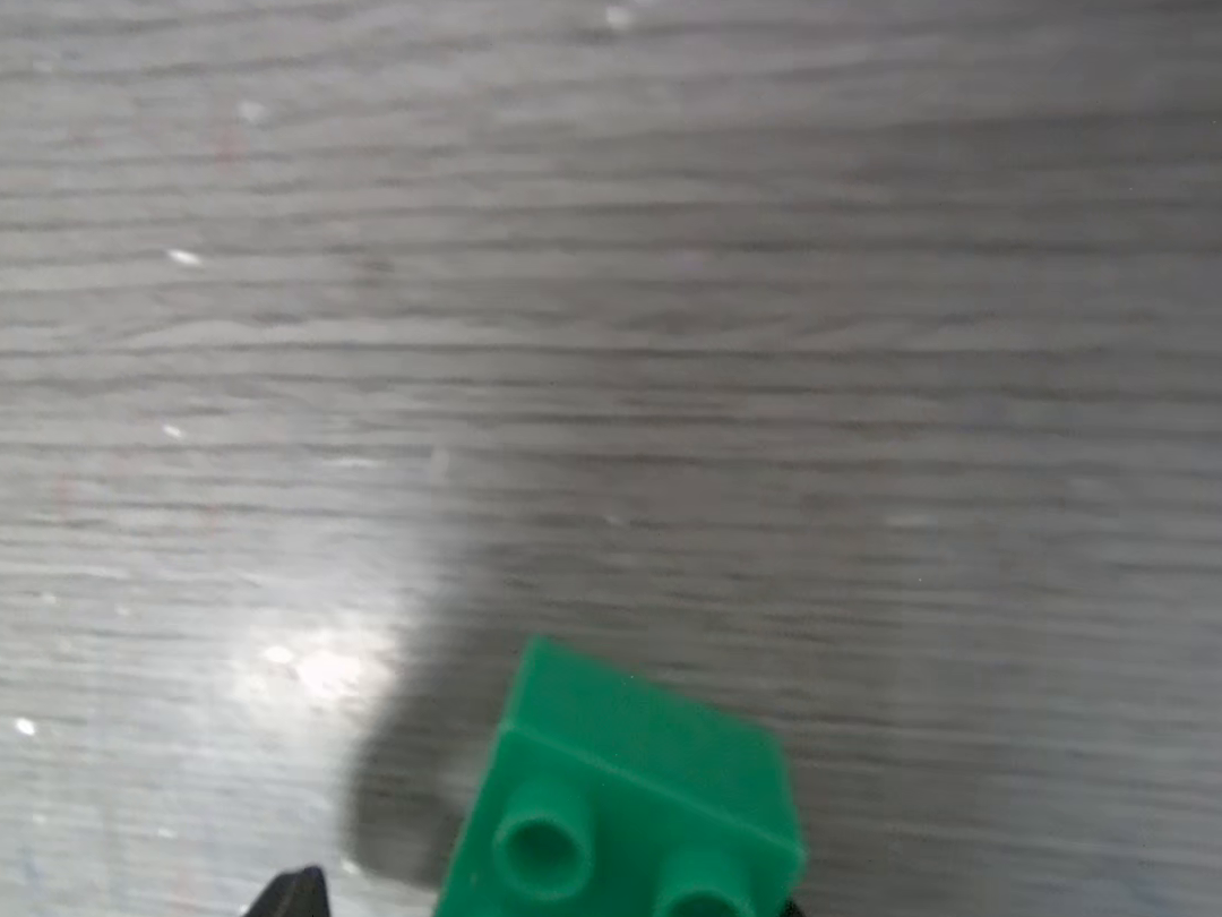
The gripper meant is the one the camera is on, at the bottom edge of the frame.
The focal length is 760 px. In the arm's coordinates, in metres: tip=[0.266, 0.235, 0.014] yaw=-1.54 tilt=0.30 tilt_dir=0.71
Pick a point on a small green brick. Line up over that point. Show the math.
Small green brick: pixel (625, 873)
Going straight down, the gripper lands at: (541, 909)
Offset right in the picture ~ 0.012 m
Offset up in the picture ~ 0.019 m
Picture right, in the arm's axes = (cos(yaw), sin(yaw)) = (cos(-1.54), sin(-1.54)) = (0.031, -1.000)
Picture up, in the arm's axes = (-sin(yaw), cos(yaw)) = (1.000, 0.031)
Move = offset right * picture right + offset up * picture up = 0.012 * (0.031, -1.000) + 0.019 * (1.000, 0.031) = (0.019, -0.011) m
Goal = tip + move = (0.266, 0.235) + (0.019, -0.011) = (0.285, 0.224) m
Length of the move = sqrt(0.019**2 + (-0.011)**2) = 0.022 m
Lined up before moving (within 0.02 m)? 0.022 >= 0.02, so no
